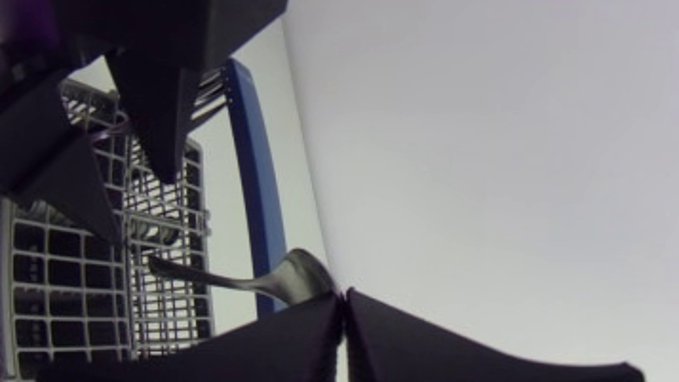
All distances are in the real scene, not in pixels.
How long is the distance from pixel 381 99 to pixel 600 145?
38.5cm

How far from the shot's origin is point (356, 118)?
760 millimetres

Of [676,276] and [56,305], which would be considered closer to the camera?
[56,305]

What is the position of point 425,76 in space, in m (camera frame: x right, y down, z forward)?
(0.147, -0.197, 0.718)

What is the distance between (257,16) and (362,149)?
0.662 meters

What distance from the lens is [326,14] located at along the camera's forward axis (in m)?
0.788

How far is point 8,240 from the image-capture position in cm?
15.0

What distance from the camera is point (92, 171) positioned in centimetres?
12.9

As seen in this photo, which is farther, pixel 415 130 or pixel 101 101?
pixel 415 130

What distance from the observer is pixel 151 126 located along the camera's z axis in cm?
16.3

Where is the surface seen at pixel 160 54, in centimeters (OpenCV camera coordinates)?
(-4.0, -3.0, 8.7)

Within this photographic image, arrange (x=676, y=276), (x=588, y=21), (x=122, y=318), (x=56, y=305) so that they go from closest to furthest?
(x=56, y=305), (x=122, y=318), (x=676, y=276), (x=588, y=21)

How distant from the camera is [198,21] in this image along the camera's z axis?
0.258 feet

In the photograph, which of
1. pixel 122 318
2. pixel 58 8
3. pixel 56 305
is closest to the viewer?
pixel 58 8

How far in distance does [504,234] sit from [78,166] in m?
0.652

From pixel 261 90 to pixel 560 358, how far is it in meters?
0.662

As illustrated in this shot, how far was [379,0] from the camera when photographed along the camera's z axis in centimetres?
75.1

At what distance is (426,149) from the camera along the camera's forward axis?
715 mm

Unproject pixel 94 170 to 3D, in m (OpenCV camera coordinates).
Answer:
(-0.083, -0.007, 0.130)

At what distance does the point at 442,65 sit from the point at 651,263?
0.494m

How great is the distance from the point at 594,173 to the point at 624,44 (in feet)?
0.773

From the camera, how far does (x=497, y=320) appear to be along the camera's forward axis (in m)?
0.662

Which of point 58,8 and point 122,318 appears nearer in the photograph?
point 58,8
